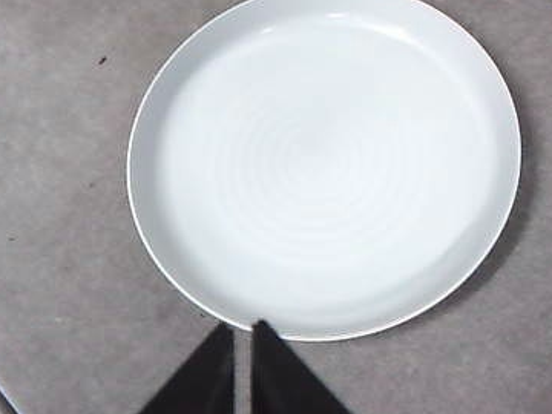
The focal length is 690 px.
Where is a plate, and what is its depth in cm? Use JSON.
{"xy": [324, 146], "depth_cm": 34.3}
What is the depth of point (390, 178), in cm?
32.9
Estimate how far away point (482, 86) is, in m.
0.330
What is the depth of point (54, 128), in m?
0.385
